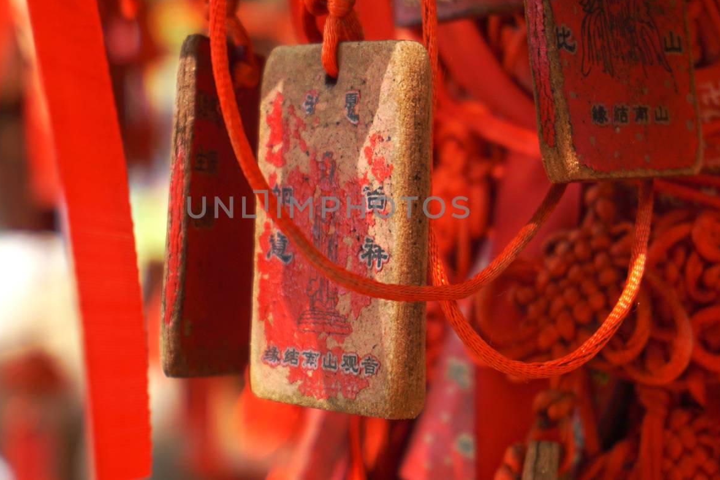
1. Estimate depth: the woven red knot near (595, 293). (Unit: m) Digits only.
0.278
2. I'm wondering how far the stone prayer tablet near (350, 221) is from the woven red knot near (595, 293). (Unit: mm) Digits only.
92
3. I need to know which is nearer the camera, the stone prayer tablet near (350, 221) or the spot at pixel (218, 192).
stone prayer tablet near (350, 221)
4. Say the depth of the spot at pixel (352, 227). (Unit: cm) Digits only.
22.2
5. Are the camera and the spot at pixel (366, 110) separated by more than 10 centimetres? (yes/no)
Yes
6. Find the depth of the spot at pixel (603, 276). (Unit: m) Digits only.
0.279
